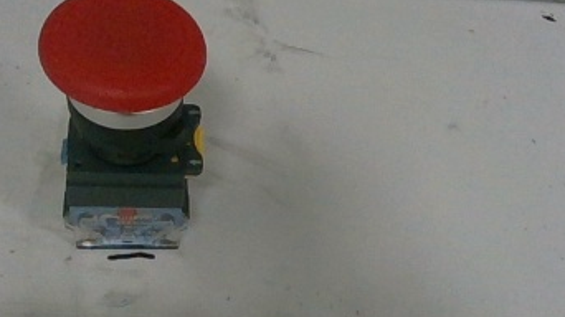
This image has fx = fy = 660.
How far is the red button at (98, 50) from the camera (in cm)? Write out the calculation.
Real size ≈ 3.7 cm
Edges: (40, 50), (205, 50)
Apparent size = 205 − 40 = 165 px
Distance = focal length × real size / apparent size = 660 × 3.7 / 165 = 14.8 cm
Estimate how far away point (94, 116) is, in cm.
15.5
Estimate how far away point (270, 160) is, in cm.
23.4
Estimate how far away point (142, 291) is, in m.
0.201
